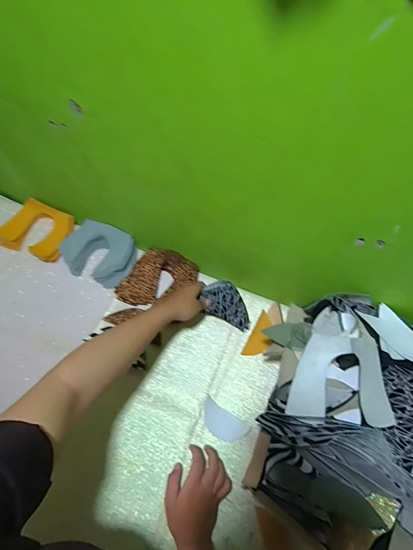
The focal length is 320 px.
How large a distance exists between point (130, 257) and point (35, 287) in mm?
211

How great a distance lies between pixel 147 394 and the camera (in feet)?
1.944

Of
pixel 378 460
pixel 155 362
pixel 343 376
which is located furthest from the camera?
pixel 155 362

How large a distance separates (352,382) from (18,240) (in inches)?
29.08

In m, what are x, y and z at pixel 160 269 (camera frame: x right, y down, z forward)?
(-0.103, -0.013, 0.709)

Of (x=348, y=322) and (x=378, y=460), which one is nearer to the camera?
(x=378, y=460)

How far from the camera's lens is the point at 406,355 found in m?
0.486

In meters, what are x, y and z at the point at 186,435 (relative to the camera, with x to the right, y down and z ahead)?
(-0.036, 0.285, 0.568)

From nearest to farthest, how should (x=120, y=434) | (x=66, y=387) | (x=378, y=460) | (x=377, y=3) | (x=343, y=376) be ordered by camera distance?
(x=377, y=3), (x=66, y=387), (x=378, y=460), (x=343, y=376), (x=120, y=434)

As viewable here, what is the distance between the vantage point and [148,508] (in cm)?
51.4

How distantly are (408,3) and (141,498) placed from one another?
0.685 m

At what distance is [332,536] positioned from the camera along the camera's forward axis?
456mm

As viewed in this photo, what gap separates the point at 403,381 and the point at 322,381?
139mm

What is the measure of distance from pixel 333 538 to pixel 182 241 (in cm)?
54.6

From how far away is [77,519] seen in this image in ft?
1.629

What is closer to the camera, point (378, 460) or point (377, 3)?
point (377, 3)

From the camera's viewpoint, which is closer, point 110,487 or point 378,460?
point 378,460

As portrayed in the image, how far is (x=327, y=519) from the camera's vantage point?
0.454m

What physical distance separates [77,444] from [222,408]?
0.256 m

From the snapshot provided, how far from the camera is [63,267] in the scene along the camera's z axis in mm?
706

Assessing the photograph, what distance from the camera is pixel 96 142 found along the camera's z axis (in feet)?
1.699

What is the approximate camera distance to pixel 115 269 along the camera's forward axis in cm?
69.0

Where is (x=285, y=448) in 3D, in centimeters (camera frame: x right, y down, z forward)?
(12.0, 26.3, 48.5)
